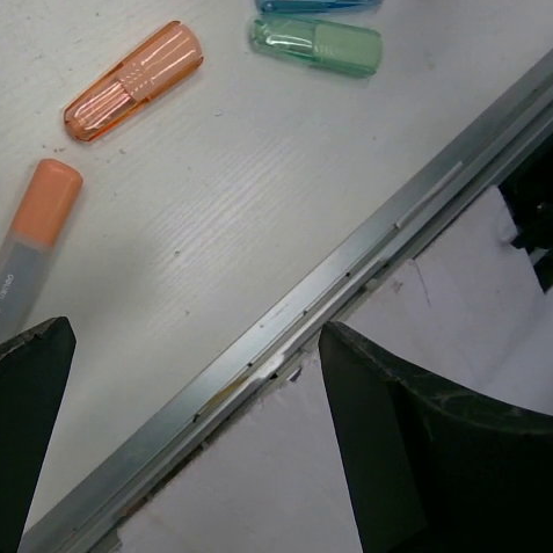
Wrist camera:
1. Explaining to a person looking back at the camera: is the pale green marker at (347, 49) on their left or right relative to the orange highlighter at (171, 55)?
left
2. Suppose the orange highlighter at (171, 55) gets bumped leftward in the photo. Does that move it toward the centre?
no
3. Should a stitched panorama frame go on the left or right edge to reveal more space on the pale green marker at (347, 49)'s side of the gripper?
right
